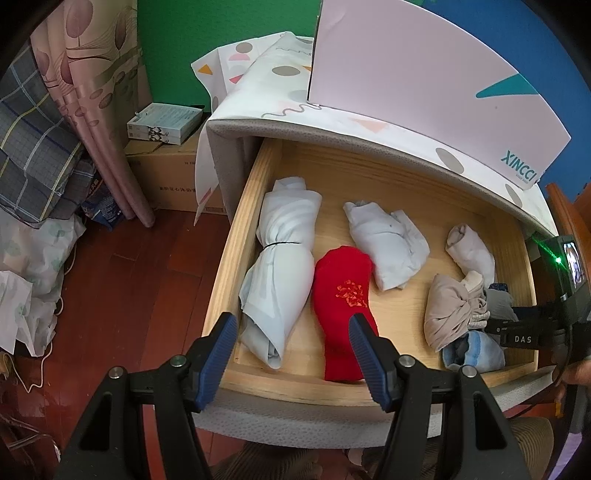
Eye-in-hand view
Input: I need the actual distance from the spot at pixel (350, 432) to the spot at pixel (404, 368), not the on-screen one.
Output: About 5.7 centimeters, straight-line.
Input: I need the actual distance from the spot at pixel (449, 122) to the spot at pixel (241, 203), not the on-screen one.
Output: About 19.6 centimeters, straight-line.
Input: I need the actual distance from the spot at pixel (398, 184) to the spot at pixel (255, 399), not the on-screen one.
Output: About 32.1 centimeters, straight-line.
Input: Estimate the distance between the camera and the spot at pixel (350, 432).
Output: Around 8.9 centimeters.
